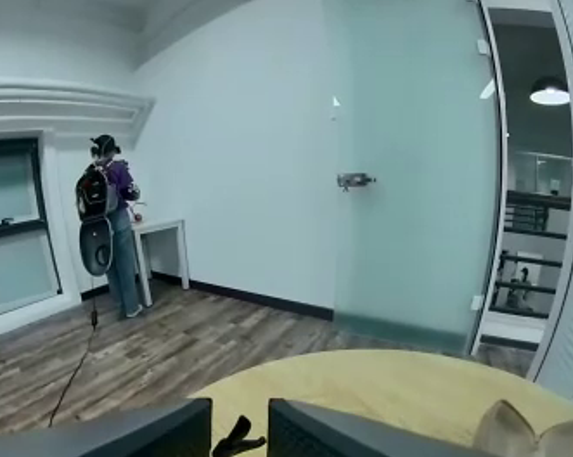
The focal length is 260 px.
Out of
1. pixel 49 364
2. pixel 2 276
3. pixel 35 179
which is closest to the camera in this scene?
pixel 49 364

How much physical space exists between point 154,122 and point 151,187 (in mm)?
717

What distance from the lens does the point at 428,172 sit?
1.424 metres

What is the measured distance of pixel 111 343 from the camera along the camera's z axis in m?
1.479

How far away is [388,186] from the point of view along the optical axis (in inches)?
60.75

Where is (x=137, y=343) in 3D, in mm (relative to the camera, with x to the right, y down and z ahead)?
(-1022, 784, 1505)

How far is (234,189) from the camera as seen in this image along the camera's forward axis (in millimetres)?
2124

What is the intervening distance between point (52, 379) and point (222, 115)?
228.3 cm

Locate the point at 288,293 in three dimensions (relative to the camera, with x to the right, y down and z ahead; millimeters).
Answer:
(21, 505, 2016)

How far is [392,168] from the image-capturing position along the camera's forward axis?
1.517 metres

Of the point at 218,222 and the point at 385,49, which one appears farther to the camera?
the point at 218,222

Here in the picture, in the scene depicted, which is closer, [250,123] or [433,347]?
[433,347]

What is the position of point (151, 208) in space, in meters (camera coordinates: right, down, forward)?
(-1.521, -0.265, 2.752)

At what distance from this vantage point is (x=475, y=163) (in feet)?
4.256

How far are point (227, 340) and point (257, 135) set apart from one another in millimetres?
1495

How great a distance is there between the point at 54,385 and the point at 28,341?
795 millimetres

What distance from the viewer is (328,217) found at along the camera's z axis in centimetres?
176.7

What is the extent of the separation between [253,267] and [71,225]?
196.2 cm

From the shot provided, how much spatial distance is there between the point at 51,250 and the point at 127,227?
1257 millimetres

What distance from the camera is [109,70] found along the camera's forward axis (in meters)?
2.350

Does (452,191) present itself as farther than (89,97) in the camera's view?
No

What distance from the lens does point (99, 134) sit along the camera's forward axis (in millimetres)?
2407

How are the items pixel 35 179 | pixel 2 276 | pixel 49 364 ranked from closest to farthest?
1. pixel 49 364
2. pixel 2 276
3. pixel 35 179
